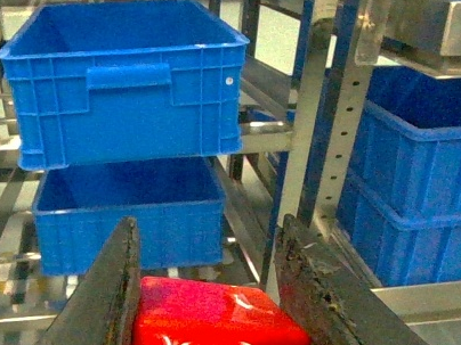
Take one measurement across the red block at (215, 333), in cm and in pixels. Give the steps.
Physical size ≈ 2.6 cm
Opposite edges: (134, 333), (305, 333)
Size in pixels = 305 - 134 = 171 px
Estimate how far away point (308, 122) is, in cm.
75.6
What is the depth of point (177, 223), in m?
1.00
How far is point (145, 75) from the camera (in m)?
0.57
